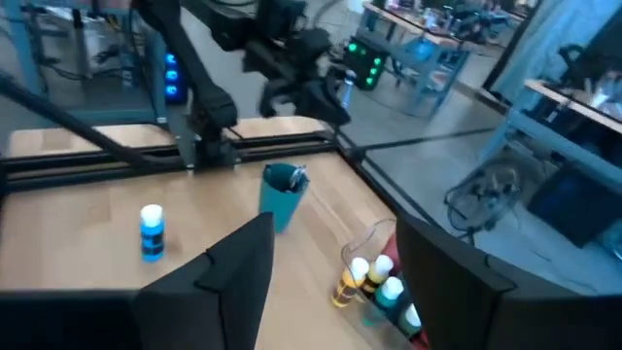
1. In the image, which direction should the cap near x=392, y=288 be nudged to increase its distance from the blue paint bottle near x=152, y=213, left or right?
right
2. Does nudging the blue paint bottle near x=152, y=213 on its left side, as the camera sees it, move it closer or farther, relative to the cap near x=392, y=288?
closer
